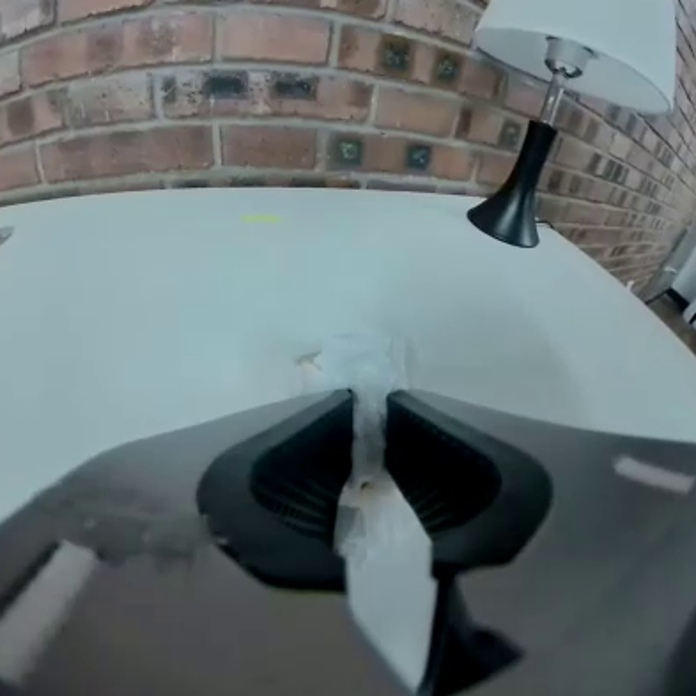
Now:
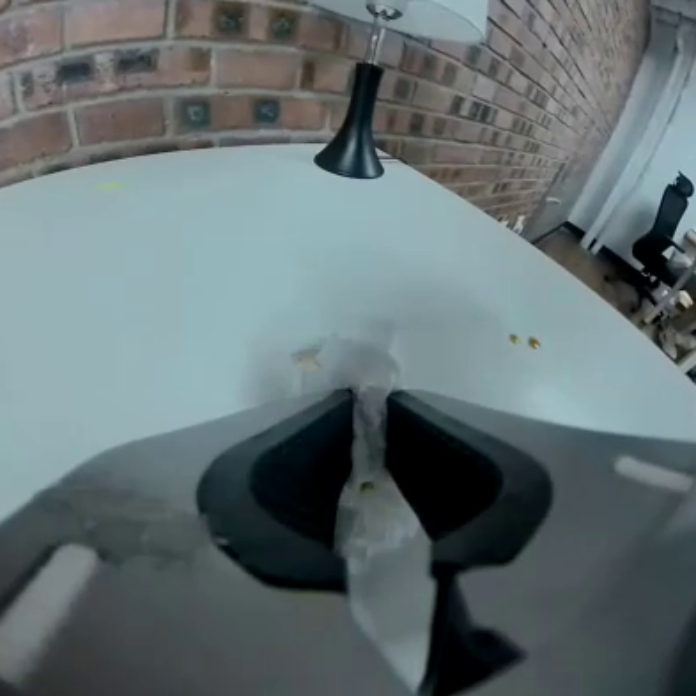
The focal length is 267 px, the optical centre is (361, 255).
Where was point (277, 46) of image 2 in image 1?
[439, 90]
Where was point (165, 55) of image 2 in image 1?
[326, 85]
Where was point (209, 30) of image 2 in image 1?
[374, 65]
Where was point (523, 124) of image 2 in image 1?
[649, 184]
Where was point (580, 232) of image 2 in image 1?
[683, 302]
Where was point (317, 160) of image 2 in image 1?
[471, 217]
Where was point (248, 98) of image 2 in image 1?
[403, 141]
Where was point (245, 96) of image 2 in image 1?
[400, 139]
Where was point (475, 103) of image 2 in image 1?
[610, 162]
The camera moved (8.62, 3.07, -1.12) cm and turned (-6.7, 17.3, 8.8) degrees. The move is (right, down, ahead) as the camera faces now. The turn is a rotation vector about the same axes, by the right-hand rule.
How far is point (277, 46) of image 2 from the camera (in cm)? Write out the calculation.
Same point in image 1: (439, 90)
Lens distortion: too large to triangulate
Estimated depth ≈ 30.0 cm
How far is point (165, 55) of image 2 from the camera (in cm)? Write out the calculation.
Same point in image 1: (326, 85)
Lens distortion: too large to triangulate
Estimated depth ≈ 23.0 cm
